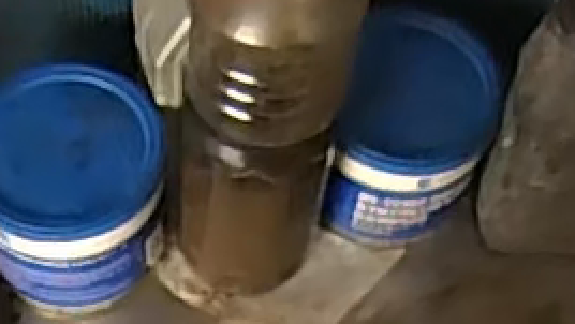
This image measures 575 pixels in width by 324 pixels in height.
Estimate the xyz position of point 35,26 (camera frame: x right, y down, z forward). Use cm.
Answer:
(-14.2, -7.6, 67.1)

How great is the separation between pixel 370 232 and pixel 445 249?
51 millimetres

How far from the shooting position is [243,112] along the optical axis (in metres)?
0.533

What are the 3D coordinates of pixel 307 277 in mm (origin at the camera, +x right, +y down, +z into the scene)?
(11, 65, 675)

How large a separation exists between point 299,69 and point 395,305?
0.217m

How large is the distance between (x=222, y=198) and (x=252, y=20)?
0.117 meters

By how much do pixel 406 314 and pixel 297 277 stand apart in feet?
0.209

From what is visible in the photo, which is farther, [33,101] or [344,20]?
[33,101]

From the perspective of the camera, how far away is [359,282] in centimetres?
67.3

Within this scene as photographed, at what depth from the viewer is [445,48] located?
654mm

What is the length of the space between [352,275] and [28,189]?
0.191 m

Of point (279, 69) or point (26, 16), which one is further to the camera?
point (26, 16)

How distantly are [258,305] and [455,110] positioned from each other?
0.490ft

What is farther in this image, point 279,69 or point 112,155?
point 112,155

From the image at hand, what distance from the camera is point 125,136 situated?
2.011ft

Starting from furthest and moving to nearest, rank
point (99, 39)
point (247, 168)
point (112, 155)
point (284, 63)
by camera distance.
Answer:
point (99, 39)
point (112, 155)
point (247, 168)
point (284, 63)

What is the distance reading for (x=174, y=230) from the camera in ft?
2.080

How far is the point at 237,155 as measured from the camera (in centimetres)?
55.3

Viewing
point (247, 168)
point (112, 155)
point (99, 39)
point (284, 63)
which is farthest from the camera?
point (99, 39)

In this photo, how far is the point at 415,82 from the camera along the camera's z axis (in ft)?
2.093

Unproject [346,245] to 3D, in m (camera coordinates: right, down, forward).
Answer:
(0.034, 0.048, 0.692)

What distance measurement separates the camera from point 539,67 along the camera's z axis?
0.565 meters

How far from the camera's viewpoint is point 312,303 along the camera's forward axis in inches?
25.80
